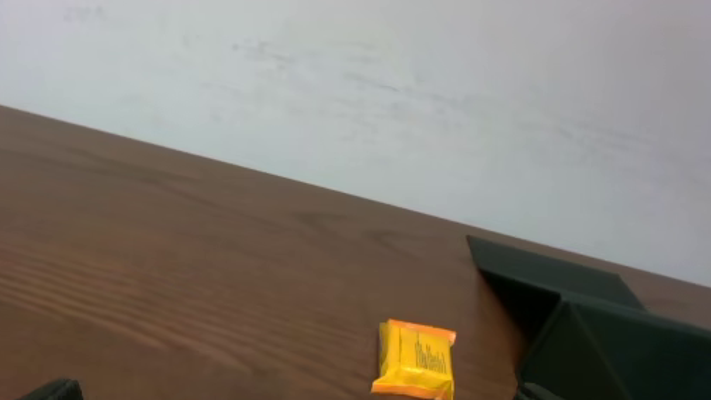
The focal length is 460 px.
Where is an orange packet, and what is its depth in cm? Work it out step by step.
Location: (416, 362)
Endpoints: (380, 357), (452, 369)
Span in the image = √((452 - 380)² + (369 - 357)²) = 73 px
Actual span ≈ 5.2 cm
Distance = focal length · actual span / span in the image = 460 · 5.2 / 73 = 32.8 cm
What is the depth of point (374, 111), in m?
0.590
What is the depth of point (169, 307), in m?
0.360
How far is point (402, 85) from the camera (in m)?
0.572
